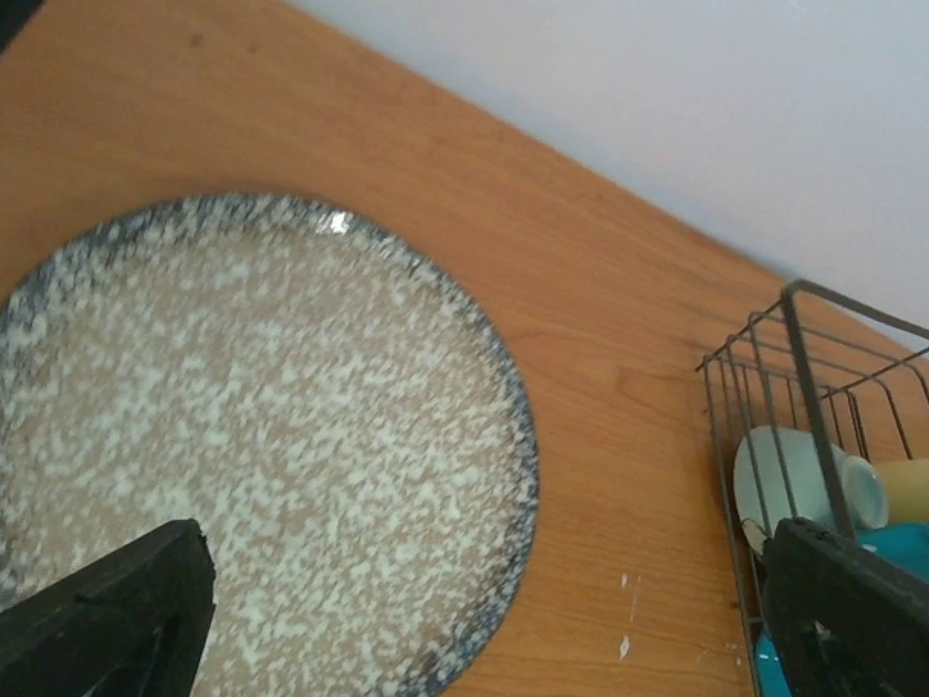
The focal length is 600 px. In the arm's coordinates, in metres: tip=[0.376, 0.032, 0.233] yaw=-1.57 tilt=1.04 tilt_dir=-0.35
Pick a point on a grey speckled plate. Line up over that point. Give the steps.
Grey speckled plate: at (242, 363)
Where the gripper would land: (236, 626)
Error right in the image ≈ -0.021 m
Error up in the image ≈ 0.120 m
Image right, in the arm's axes = (cos(yaw), sin(yaw)) = (cos(-1.57), sin(-1.57)) = (0.001, -1.000)
Image up, in the arm's axes = (-sin(yaw), cos(yaw)) = (1.000, 0.001)
Move = error right × image right + error up × image up = -0.021 × (0.001, -1.000) + 0.120 × (1.000, 0.001) = (0.120, 0.021) m
New position = tip + move = (0.376, 0.032) + (0.120, 0.021) = (0.496, 0.053) m
Distance to move = √(0.120² + 0.021²) = 0.122 m
Lined up before the move (within 0.02 m)? 0.122 ≥ 0.02, so no
